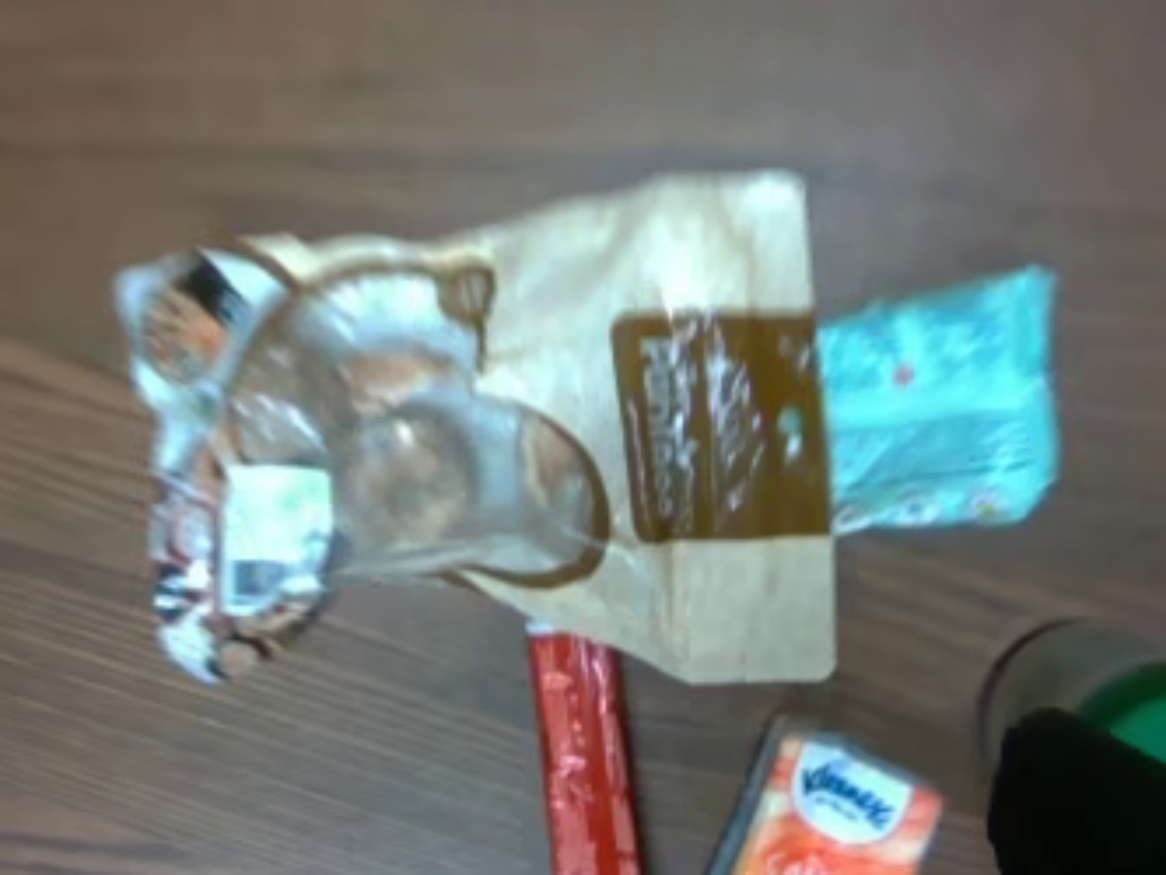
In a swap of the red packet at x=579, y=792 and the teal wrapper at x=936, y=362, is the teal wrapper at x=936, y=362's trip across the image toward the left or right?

left

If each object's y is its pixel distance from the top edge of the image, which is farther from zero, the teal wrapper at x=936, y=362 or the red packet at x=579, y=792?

the red packet

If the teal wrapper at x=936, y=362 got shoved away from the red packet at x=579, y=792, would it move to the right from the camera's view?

yes

